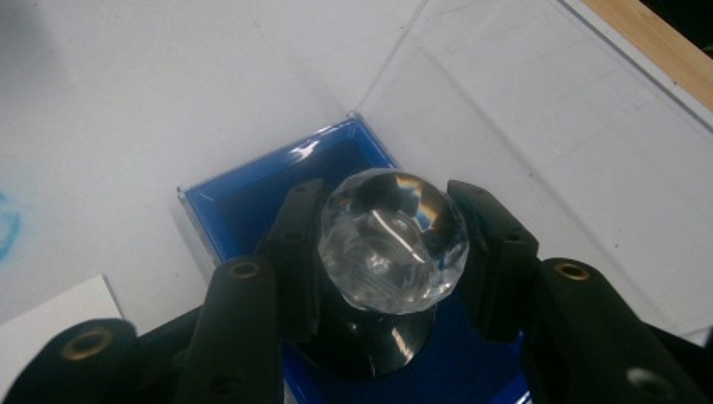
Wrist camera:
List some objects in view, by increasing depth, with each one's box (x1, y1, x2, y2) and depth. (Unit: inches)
- black round base: [298, 279, 436, 379], 4.9 in
- white paper: [0, 274, 121, 397], 5.0 in
- blue box: [182, 116, 528, 404], 5.7 in

